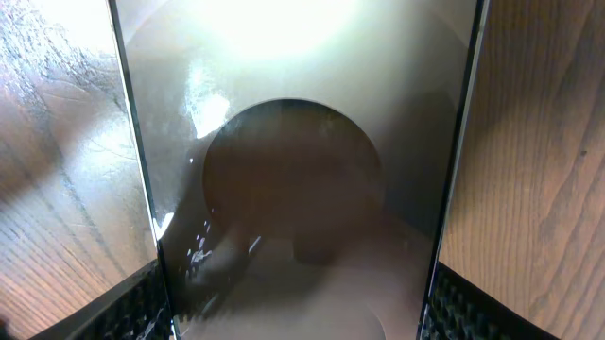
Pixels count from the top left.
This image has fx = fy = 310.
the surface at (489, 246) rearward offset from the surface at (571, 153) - 0.035 m
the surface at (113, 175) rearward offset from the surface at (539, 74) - 0.022 m
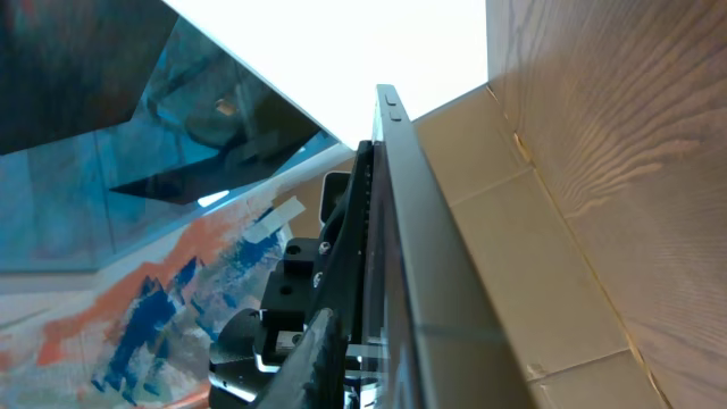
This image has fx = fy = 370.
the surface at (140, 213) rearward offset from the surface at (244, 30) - 0.405 m
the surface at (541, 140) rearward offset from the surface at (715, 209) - 0.347 m
